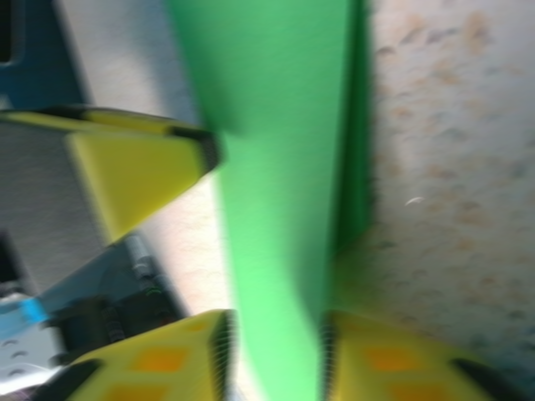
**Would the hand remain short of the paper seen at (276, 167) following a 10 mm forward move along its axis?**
yes

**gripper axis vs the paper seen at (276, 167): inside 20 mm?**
no

